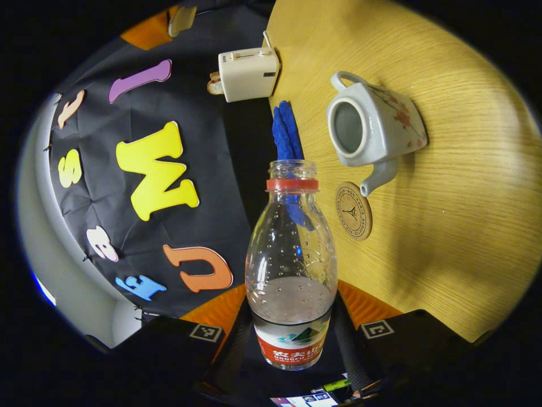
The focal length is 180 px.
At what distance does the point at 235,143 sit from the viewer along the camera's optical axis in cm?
55.9

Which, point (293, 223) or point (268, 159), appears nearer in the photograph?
point (293, 223)

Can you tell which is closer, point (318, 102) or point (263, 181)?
point (318, 102)

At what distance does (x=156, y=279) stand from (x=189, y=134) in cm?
77.4

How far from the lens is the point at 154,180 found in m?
0.556

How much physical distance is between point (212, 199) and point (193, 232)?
167 mm

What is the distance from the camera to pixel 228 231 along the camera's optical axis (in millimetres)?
641

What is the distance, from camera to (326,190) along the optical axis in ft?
1.063

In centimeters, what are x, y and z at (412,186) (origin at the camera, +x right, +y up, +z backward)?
(12.3, 1.8, -12.3)

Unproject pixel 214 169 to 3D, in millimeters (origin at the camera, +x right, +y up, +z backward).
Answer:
(-188, 128, -571)

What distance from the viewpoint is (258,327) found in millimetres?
95

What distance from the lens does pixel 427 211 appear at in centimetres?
11.0

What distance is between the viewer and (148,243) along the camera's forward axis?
65.3 cm

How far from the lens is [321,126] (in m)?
0.275

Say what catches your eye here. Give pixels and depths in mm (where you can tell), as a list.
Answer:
- table (469, 215)
- white toaster (248, 73): 325 mm
- round cork coaster (353, 211)
- blue folded towel (285, 133): 392 mm
- white floral teapot (379, 124)
- pale lid (180, 20)

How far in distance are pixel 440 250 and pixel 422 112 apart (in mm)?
131

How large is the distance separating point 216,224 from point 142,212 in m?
0.324

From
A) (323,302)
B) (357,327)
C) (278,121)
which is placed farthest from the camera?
(278,121)
